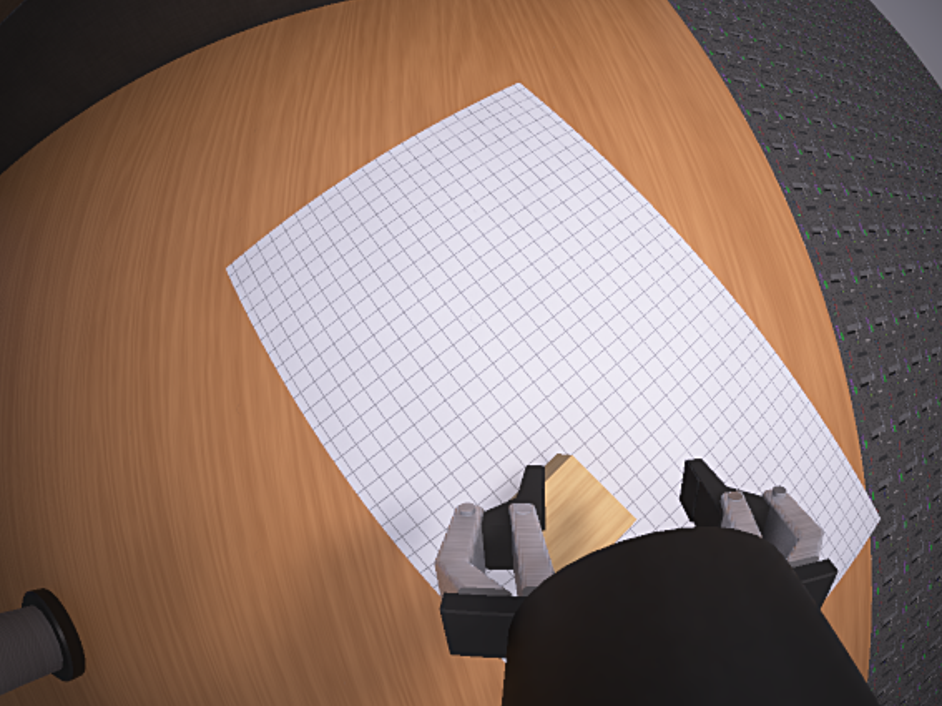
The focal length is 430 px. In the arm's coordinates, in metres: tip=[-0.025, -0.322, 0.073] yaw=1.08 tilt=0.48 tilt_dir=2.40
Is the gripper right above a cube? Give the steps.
Cube: at (578, 512)
Where the gripper would land: (582, 474)
Offset right in the image ≈ -0.002 m
Offset up in the image ≈ -0.018 m
Image right, in the arm's axes = (cos(yaw), sin(yaw)) = (cos(1.08), sin(1.08)) = (0.471, 0.882)
Image up, in the arm's axes = (-sin(yaw), cos(yaw)) = (-0.882, 0.471)
Move = offset right × image right + offset up × image up = -0.002 × (0.471, 0.882) + (-0.018) × (-0.882, 0.471) = (0.015, -0.010) m
Goal = tip + move = (-0.025, -0.322) + (0.015, -0.010) = (-0.010, -0.332) m
Distance to move = √(0.015² + (-0.010)²) = 0.018 m
Lined up (within 0.02 m)? 0.018 < 0.02, so yes
